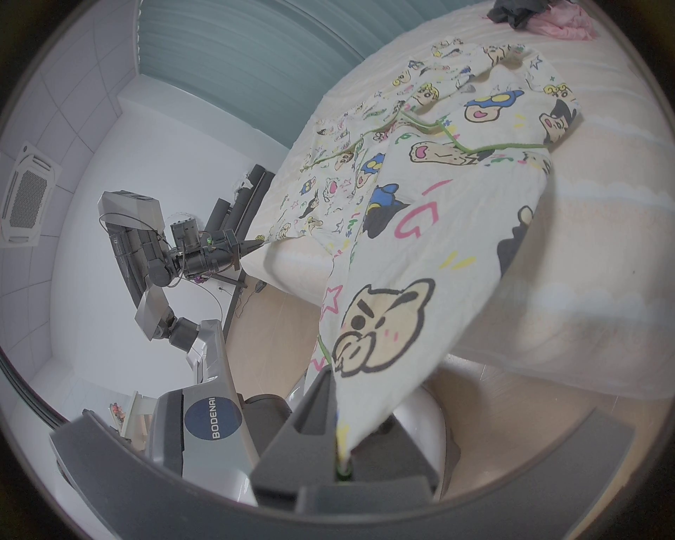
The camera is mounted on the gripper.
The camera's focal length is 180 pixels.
- How far off is the spot at (244, 115) from whoever took this picture in meters? Roughly is fine.
- 1.7 meters
- Is it the spot at (371, 137) or the spot at (235, 258) that's farther from the camera?
- the spot at (235, 258)
- Farther one, the spot at (250, 366) or the spot at (212, 312)?
- the spot at (212, 312)
- camera to the spot at (255, 232) distance pls
I need it in meters. Roughly is fine.
- 0.7 meters
- How far from the camera would you say the spot at (247, 192) is in meters? Roughly is fine.
- 2.1 meters
